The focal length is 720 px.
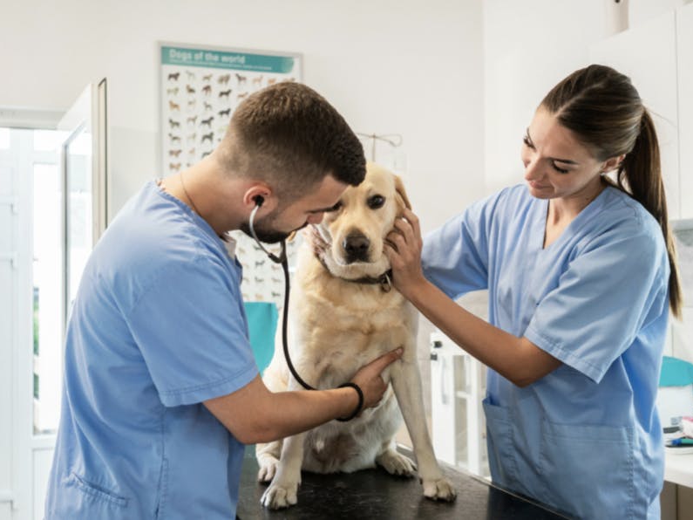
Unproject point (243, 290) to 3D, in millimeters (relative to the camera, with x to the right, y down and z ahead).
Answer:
(-473, 142, 3335)

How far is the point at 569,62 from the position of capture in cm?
321

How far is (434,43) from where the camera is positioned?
12.5ft

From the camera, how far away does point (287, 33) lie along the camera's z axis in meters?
3.52

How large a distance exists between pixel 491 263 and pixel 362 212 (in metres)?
0.29

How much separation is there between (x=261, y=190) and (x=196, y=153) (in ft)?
7.90

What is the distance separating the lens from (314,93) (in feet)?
3.40

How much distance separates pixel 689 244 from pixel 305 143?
6.69 ft

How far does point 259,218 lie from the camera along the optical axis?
3.48 feet

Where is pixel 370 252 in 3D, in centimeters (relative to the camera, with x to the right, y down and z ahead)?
(5, -1, 146)

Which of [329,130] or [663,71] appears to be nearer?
[329,130]

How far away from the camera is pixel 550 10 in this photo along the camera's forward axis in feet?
11.0

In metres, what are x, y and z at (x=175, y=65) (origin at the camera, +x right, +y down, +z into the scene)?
(-0.78, -0.89, 3.31)

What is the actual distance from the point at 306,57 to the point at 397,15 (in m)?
0.57

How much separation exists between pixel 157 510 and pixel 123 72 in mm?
2666

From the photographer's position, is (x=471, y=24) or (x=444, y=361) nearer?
(x=444, y=361)

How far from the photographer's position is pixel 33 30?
3.16 m

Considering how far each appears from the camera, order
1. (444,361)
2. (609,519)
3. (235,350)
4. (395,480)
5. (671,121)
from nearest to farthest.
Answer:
(235,350) → (609,519) → (395,480) → (671,121) → (444,361)

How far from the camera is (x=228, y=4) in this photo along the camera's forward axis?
342cm

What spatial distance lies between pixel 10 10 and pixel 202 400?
110 inches

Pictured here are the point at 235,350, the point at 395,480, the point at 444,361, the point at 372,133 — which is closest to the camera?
the point at 235,350

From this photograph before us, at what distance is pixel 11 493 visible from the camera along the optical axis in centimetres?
396

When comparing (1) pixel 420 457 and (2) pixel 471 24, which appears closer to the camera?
(1) pixel 420 457
